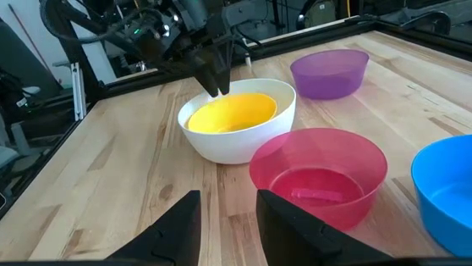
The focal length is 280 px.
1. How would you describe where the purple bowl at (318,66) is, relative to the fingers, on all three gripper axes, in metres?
For the jaws to reach the purple bowl at (318,66), they need to travel 0.178 meters right, 0.031 meters up and 0.390 meters forward.
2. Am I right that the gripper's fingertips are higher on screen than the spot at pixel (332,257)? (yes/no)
Yes.
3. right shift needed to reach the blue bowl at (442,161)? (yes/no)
Yes.
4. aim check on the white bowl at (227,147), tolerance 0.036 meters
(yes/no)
No.
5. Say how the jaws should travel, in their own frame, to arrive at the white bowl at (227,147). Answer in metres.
The hand-frame displacement from the fingertips to the white bowl at (227,147) is 0.014 meters right, 0.052 meters down and 0.210 meters forward.
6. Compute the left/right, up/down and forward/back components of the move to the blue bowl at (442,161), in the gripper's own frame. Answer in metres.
Measured from the fingertips in the tool frame, the blue bowl at (442,161) lies 0.194 meters right, 0.033 meters down and 0.122 meters forward.
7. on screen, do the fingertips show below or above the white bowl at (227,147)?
In the image, the fingertips are below the white bowl at (227,147).
